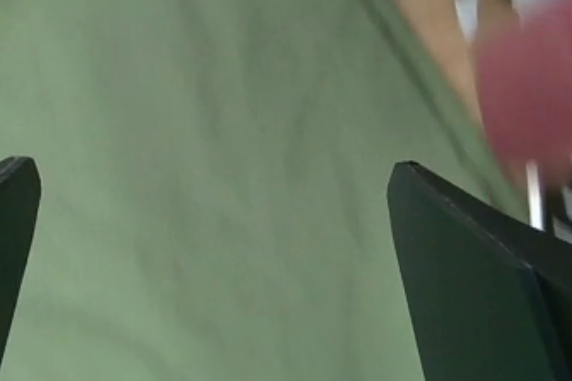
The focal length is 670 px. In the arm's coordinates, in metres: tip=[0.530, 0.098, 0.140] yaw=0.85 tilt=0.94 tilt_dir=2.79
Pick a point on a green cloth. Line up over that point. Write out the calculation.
Green cloth: pixel (175, 33)
Spot straight below the gripper: (346, 138)
Gap right in the picture ≈ -0.073 m
Gap up in the picture ≈ 0.041 m
Picture right, in the arm's axes = (cos(yaw), sin(yaw)) = (cos(0.85), sin(0.85)) = (0.660, 0.751)
Picture up, in the arm's axes = (-sin(yaw), cos(yaw)) = (-0.751, 0.660)
Move = gap right × picture right + gap up × picture up = -0.073 × (0.660, 0.751) + 0.041 × (-0.751, 0.660) = (-0.079, -0.028) m
Target = tip + move = (0.530, 0.098) + (-0.079, -0.028) = (0.451, 0.070) m
Length of the move = √((-0.079)² + (-0.028)²) = 0.084 m
Lined up to begin with (within 0.02 m)? 0.084 ≥ 0.02, so no
